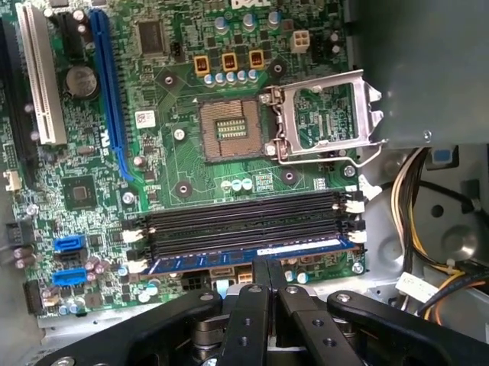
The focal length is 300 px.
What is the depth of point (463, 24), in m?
0.119
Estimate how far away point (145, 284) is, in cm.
21.6
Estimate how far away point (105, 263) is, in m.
0.211
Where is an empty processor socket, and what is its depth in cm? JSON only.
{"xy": [229, 128], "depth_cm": 20.8}
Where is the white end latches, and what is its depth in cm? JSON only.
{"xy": [355, 205], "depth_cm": 19.9}
